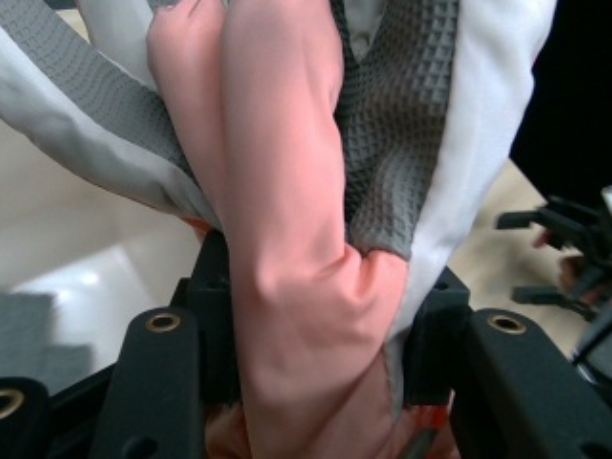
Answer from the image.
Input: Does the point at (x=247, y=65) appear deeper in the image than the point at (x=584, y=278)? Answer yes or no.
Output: No
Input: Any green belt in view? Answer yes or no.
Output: No
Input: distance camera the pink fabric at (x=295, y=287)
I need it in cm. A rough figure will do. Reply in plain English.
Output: The distance between the lens and the pink fabric at (x=295, y=287) is 7 centimeters.
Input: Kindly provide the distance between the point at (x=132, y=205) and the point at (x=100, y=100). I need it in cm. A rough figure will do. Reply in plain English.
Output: In the real scene, the point at (x=132, y=205) and the point at (x=100, y=100) are separated by 28 centimeters, point to point.
